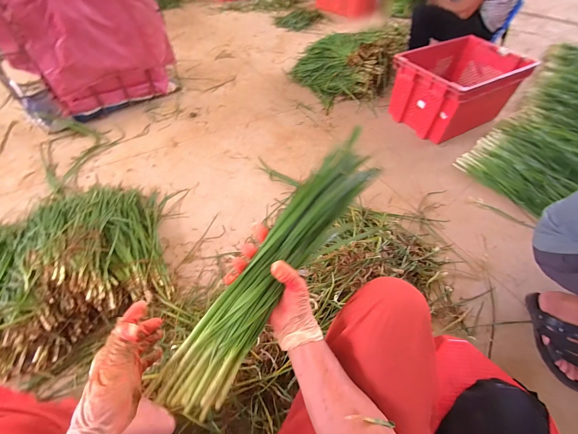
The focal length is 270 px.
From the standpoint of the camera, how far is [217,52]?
6.783 feet

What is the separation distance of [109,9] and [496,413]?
1850 millimetres

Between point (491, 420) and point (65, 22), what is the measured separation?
1.834 m

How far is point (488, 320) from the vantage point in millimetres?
863

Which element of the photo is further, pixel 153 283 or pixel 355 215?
pixel 355 215

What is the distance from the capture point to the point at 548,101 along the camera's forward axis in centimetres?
175.8

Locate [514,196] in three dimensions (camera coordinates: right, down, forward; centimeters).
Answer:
(99.9, -9.3, 121.9)

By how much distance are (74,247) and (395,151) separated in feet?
4.489

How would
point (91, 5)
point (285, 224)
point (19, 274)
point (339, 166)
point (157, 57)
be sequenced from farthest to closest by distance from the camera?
point (157, 57) → point (91, 5) → point (19, 274) → point (339, 166) → point (285, 224)

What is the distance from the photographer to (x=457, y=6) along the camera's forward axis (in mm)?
1609

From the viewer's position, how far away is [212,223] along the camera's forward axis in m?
1.064

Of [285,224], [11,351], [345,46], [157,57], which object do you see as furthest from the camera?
[345,46]

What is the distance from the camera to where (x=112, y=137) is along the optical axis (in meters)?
1.383

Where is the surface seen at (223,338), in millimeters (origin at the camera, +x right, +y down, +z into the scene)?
(-91, 170, 384)

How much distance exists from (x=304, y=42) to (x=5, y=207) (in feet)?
7.102

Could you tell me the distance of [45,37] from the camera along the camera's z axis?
112.6 centimetres

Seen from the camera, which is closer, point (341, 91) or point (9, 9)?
point (9, 9)

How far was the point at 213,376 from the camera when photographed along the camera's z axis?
0.371 metres

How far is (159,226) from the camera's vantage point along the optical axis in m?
1.034

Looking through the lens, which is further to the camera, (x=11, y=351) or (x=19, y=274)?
(x=19, y=274)

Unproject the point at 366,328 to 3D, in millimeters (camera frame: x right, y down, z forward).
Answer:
(117, 168, 413)

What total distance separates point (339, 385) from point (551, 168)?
144.8cm

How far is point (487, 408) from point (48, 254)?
1.114m
